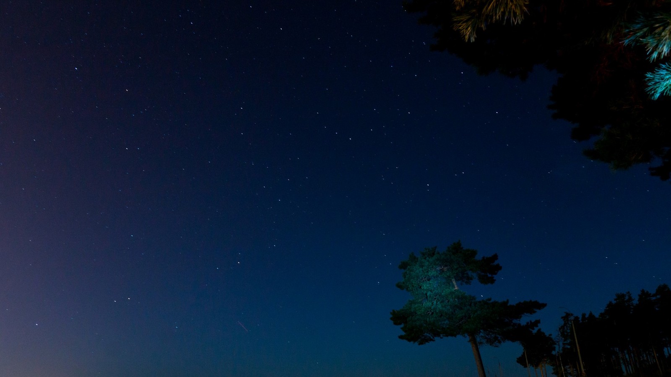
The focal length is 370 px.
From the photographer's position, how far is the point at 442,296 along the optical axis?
72.5 ft

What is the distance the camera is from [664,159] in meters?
6.30

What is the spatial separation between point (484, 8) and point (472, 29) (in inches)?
9.0

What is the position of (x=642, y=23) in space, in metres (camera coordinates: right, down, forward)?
(2.43, -1.30, 2.93)

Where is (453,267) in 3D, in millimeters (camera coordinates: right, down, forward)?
(7306, 4936, 23016)

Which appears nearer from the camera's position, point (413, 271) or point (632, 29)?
point (632, 29)

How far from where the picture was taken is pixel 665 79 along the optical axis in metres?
3.16

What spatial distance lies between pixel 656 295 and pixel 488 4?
147ft

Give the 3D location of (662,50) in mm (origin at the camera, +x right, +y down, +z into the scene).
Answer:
(2500, -1054, 2834)

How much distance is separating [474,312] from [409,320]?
3.86 metres

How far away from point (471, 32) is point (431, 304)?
69.1 ft

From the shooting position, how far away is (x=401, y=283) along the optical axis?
980 inches

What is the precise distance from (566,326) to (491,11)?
44.9 metres

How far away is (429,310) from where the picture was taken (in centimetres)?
2206

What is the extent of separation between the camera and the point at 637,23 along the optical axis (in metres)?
2.96

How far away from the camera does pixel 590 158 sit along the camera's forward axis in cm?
698

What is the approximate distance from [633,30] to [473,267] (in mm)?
21588

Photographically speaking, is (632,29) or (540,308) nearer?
(632,29)

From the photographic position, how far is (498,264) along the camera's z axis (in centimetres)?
2353

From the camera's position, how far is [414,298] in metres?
23.1
